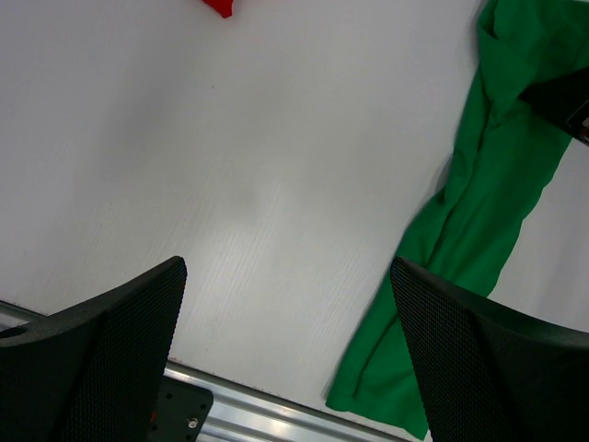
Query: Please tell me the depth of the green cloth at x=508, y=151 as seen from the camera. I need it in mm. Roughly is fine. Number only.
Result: 447
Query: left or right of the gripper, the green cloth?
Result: right
